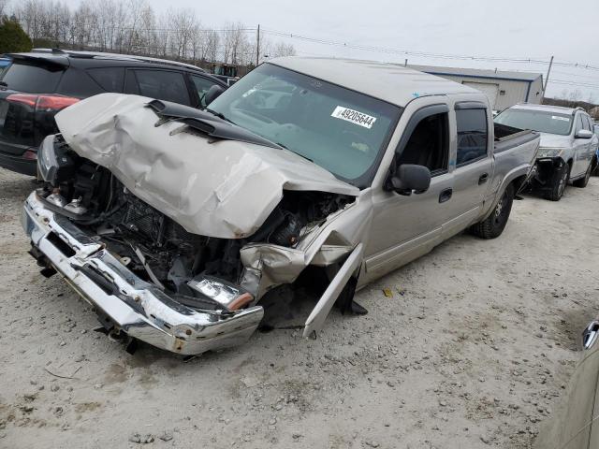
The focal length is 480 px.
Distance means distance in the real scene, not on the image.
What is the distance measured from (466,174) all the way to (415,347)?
193 cm

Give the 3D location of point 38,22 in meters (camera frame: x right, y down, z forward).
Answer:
(-26.31, -20.36, 48.28)

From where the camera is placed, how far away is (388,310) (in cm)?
415

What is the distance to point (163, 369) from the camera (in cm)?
296

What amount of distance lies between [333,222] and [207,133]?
3.27ft

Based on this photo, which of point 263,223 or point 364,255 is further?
point 364,255

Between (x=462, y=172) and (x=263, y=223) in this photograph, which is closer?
(x=263, y=223)

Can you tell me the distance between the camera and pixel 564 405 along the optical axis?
6.56ft

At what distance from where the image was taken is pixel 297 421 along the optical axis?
2709mm

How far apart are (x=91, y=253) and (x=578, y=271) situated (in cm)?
547

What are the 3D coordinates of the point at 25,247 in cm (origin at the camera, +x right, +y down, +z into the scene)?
(-249, 21, 436)

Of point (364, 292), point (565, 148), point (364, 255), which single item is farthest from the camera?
point (565, 148)

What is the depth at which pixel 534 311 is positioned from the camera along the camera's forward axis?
4562mm

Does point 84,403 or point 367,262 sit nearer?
point 84,403

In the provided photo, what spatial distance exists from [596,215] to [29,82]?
9367mm

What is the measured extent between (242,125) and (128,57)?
10.6 ft

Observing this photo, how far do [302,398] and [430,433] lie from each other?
771 millimetres

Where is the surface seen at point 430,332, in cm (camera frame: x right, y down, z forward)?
(108, 89, 392)

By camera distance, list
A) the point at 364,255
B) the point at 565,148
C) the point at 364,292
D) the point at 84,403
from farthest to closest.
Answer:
the point at 565,148, the point at 364,292, the point at 364,255, the point at 84,403

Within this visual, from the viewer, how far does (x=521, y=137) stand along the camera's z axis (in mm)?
6477

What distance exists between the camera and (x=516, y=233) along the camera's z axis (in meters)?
7.08

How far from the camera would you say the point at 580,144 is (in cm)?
1015

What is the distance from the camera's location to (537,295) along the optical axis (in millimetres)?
4961
